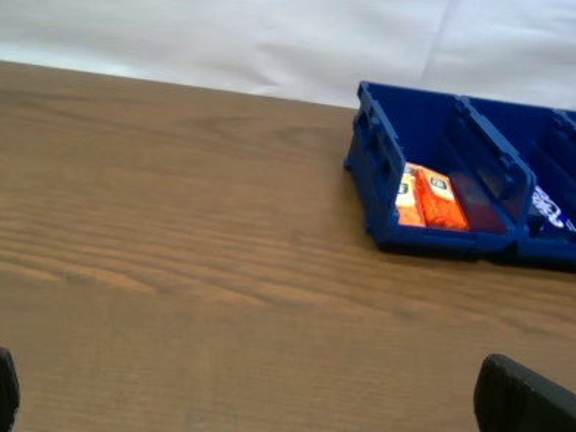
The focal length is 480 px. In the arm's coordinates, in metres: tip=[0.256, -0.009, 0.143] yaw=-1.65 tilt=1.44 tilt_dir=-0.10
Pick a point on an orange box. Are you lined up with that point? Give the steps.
Orange box: at (444, 215)
Spot straight below the gripper: below the image
Gap right in the image ~ 0.172 m
Gap up in the image ~ 0.266 m
Image right, in the arm's axes = (cos(yaw), sin(yaw)) = (cos(-1.65), sin(-1.65)) = (-0.079, -0.997)
Image up, in the arm's axes = (-sin(yaw), cos(yaw)) = (0.997, -0.079)
Move = gap right * image right + gap up * image up = 0.172 * (-0.079, -0.997) + 0.266 * (0.997, -0.079) = (0.252, -0.192) m
Goal = tip + move = (0.256, -0.009) + (0.252, -0.192) = (0.508, -0.201) m
Length of the move = sqrt(0.252**2 + (-0.192)**2) = 0.317 m
Lined up (within 0.02 m)? 0.317 >= 0.02, so no
